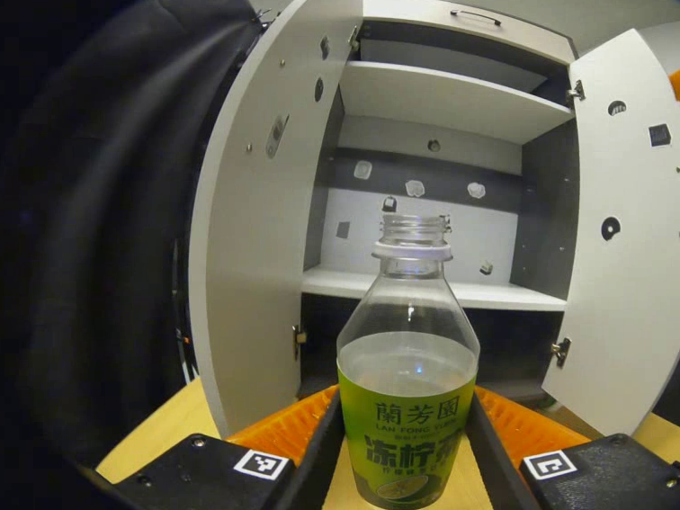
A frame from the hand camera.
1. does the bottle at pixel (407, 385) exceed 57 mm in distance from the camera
yes
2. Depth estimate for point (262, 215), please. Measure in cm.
24.3 cm
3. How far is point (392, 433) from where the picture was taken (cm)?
9.1 cm
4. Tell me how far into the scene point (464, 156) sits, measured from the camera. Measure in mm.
631 mm
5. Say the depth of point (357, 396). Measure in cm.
9.8 cm
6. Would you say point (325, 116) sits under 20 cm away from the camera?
no
